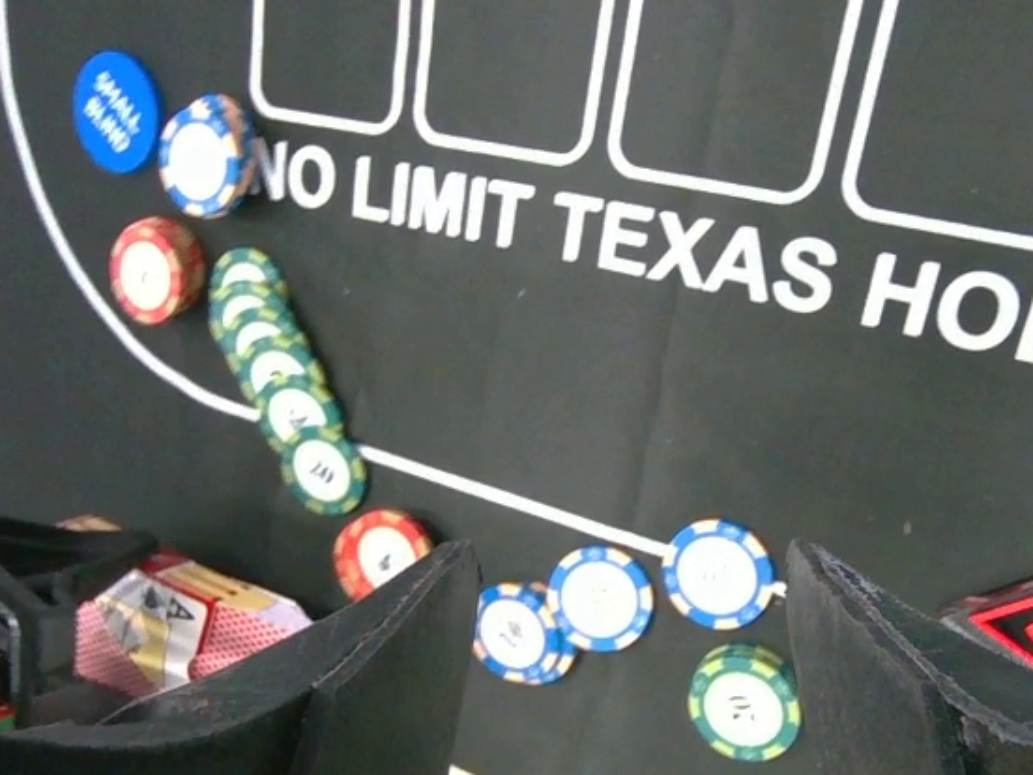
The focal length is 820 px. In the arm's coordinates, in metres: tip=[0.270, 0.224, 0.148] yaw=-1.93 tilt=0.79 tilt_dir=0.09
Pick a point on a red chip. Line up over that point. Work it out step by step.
Red chip: at (384, 541)
Going straight down, the gripper lands at: (789, 494)
Gap right in the image ≈ -0.157 m
Gap up in the image ≈ -0.027 m
Image right, in the arm's axes = (cos(yaw), sin(yaw)) = (cos(-1.93), sin(-1.93)) = (-0.352, -0.936)
Image up, in the arm's axes = (-sin(yaw), cos(yaw)) = (0.936, -0.352)
Move = gap right * image right + gap up * image up = -0.157 * (-0.352, -0.936) + (-0.027) * (0.936, -0.352) = (0.030, 0.156) m
New position = tip + move = (0.270, 0.224) + (0.030, 0.156) = (0.300, 0.380) m
Distance to move = sqrt(0.030^2 + 0.156^2) = 0.159 m
Lined up before the move (within 0.02 m)? 0.159 >= 0.02, so no
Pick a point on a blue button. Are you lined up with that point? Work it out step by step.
Blue button: at (115, 88)
Going straight down, the gripper lands at: (789, 494)
Gap right in the image ≈ -0.286 m
Gap up in the image ≈ 0.160 m
Image right, in the arm's axes = (cos(yaw), sin(yaw)) = (cos(-1.93), sin(-1.93)) = (-0.352, -0.936)
Image up, in the arm's axes = (-sin(yaw), cos(yaw)) = (0.936, -0.352)
Move = gap right * image right + gap up * image up = -0.286 * (-0.352, -0.936) + 0.160 * (0.936, -0.352) = (0.250, 0.211) m
New position = tip + move = (0.270, 0.224) + (0.250, 0.211) = (0.520, 0.435) m
Distance to move = sqrt(0.250^2 + 0.211^2) = 0.327 m
Lined up (within 0.02 m)? 0.327 >= 0.02, so no
